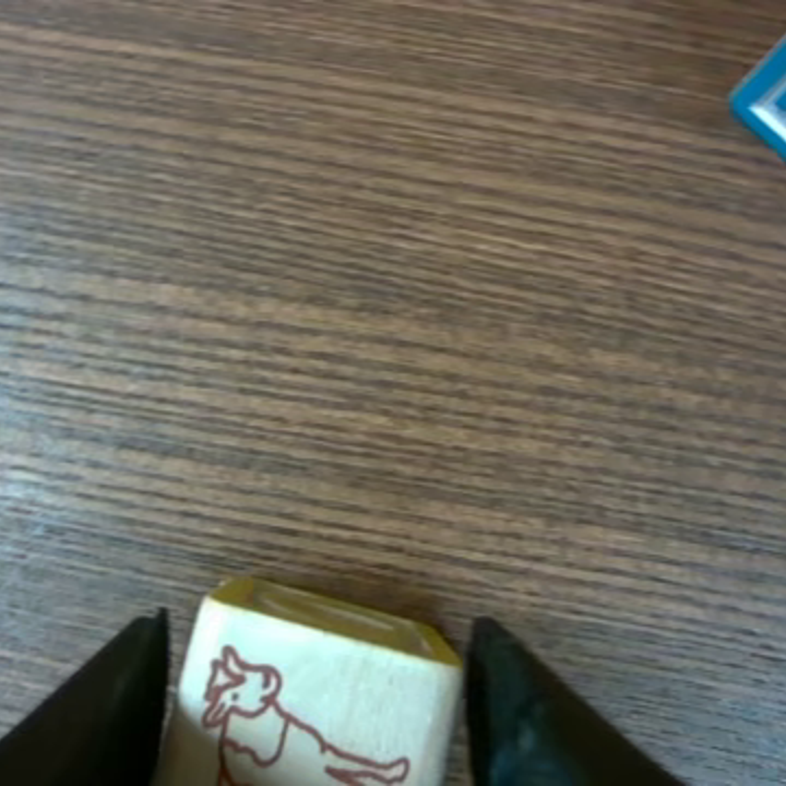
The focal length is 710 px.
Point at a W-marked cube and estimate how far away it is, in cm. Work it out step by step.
Location: (319, 688)
Opposite edges: (181, 677), (449, 729)
Size in pixels = √((449 − 181)² + (729 − 677)²) = 273 px
True size ≈ 2.9 cm
Distance = focal length × true size ÷ size in pixels = 710 × 2.9 ÷ 273 = 7.5 cm
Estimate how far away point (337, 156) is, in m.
0.118
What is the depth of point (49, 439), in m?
0.112
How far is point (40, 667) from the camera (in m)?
0.106
